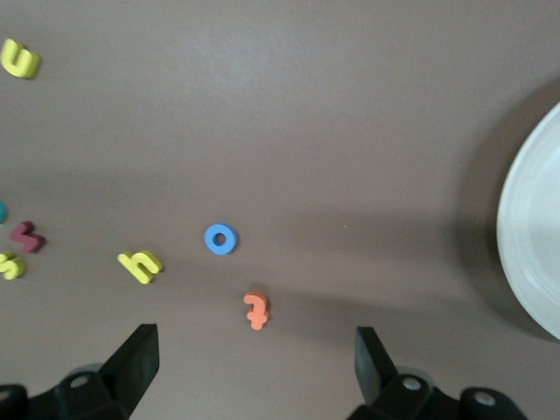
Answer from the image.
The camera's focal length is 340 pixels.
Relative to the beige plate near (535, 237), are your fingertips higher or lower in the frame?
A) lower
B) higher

A

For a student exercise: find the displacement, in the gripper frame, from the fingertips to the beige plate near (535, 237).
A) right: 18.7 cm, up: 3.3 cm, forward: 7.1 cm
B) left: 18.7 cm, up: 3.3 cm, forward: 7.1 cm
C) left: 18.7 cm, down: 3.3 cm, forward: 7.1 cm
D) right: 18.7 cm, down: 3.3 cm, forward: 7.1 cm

A

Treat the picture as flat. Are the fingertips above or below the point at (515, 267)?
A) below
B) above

A

